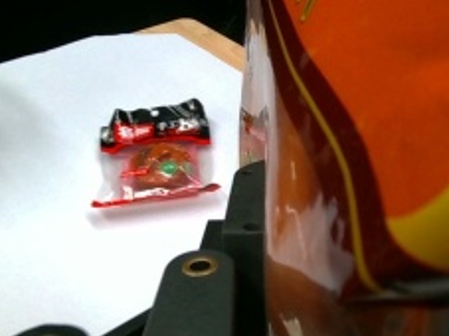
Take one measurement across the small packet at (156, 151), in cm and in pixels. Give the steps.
Real size ≈ 10.8 cm
Edges: (103, 159), (205, 145)
Size in the image = √((205 - 103)² + (159 - 145)²) = 103 px
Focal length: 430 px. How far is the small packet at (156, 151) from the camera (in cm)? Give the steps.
Depth = focal length × real size / size in the image = 430 × 10.8 / 103 = 45.1 cm
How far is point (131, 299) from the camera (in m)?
0.336
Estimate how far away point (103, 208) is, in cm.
40.4
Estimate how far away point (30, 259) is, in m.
0.357
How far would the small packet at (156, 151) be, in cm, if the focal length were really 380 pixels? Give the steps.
Depth = focal length × real size / size in the image = 380 × 10.8 / 103 = 39.8 cm
